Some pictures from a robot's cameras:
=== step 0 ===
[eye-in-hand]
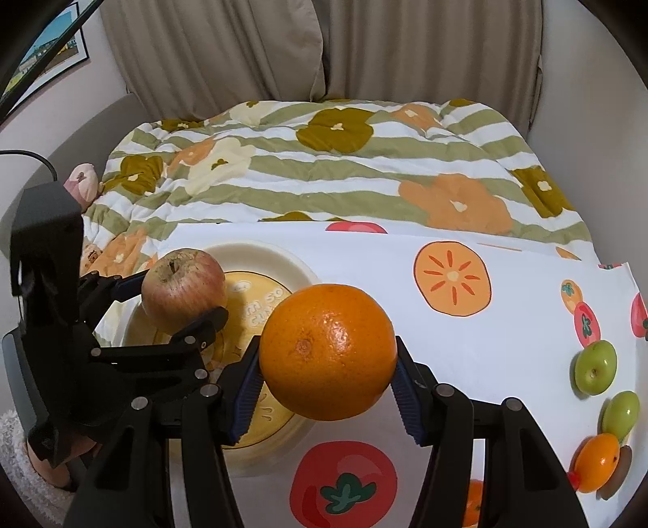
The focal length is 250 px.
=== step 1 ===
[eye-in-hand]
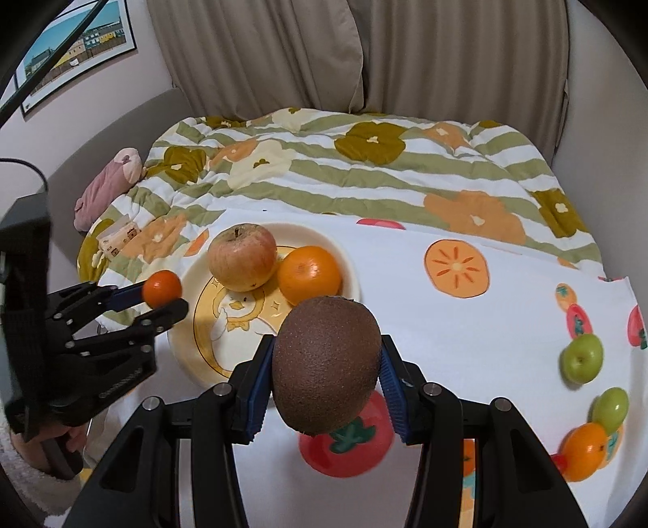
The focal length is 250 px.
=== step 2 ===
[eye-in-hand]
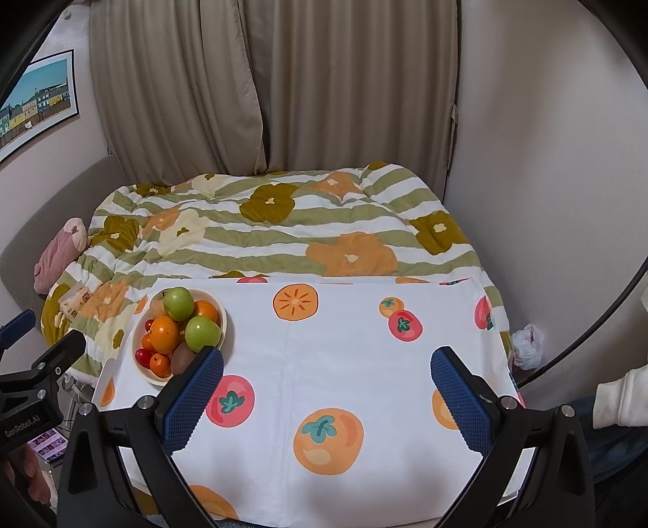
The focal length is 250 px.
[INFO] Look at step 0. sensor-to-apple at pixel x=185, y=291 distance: 15.5 cm.
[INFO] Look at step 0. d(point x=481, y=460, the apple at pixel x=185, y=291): 25.8 cm.
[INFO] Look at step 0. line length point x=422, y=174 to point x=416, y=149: 8.5 cm.
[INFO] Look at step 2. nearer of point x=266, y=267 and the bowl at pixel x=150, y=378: The bowl at pixel x=150, y=378.
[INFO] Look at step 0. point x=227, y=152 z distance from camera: 71.7 cm.
